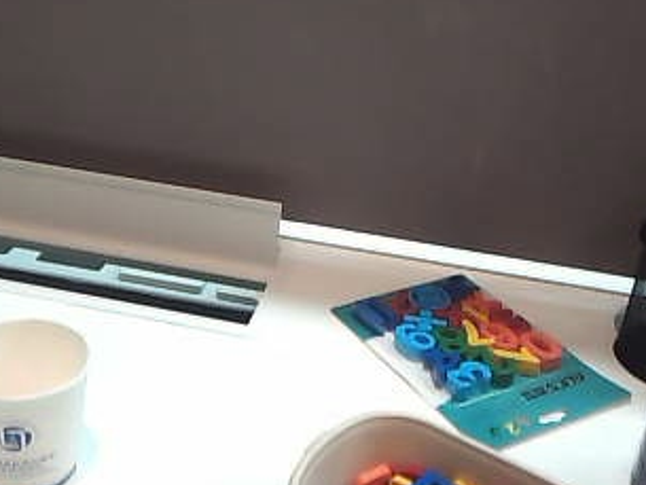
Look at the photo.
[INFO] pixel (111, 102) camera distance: 0.769 m
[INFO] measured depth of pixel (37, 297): 0.699 m
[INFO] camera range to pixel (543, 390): 0.660 m
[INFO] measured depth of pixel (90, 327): 0.674 m
